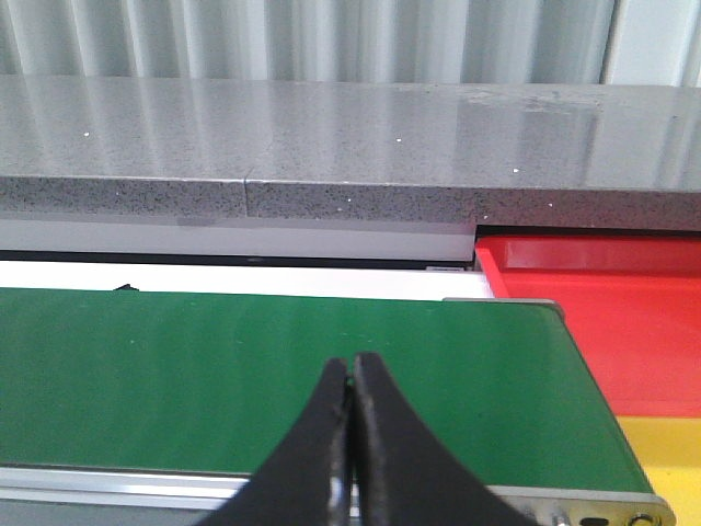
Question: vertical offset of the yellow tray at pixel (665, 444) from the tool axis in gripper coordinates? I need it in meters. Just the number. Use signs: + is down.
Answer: 0.148

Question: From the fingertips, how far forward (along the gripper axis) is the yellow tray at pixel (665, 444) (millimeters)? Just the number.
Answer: 162

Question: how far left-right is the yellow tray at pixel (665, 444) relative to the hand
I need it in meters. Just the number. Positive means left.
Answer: -0.182

